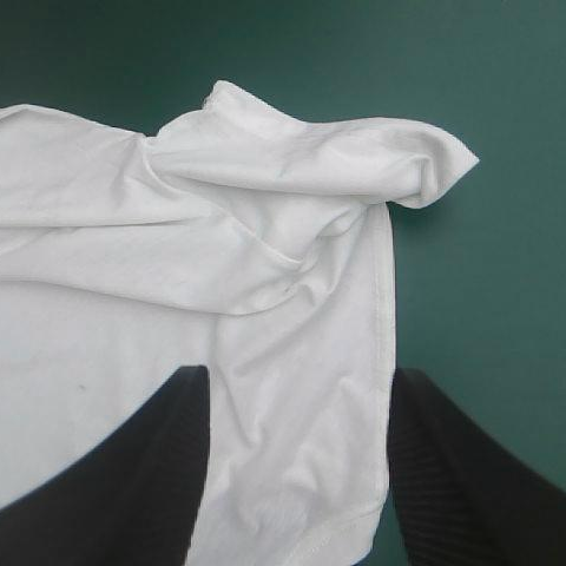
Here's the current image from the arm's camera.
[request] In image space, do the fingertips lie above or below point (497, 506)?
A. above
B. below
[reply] A
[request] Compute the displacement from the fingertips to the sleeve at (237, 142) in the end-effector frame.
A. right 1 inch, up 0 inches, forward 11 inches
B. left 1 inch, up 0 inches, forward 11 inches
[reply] B
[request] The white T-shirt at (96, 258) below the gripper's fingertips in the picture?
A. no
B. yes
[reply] A
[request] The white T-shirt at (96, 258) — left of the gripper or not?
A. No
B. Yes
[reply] B
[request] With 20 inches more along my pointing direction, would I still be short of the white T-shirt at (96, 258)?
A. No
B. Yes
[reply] A
